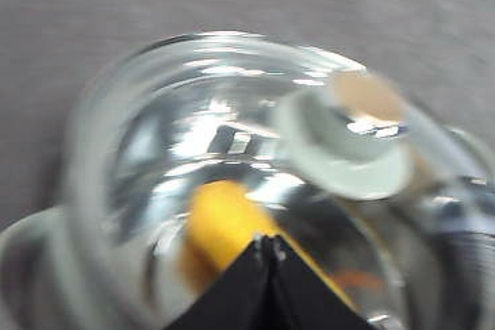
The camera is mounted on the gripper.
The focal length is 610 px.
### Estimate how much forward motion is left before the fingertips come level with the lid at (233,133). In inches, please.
9.8 in

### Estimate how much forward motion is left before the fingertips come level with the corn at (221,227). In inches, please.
5.5 in

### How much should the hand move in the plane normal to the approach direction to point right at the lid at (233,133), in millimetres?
left: 22 mm, down: 65 mm

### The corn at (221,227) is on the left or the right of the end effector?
left

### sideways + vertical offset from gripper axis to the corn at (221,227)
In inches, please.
left: 0.9 in, down: 2.8 in

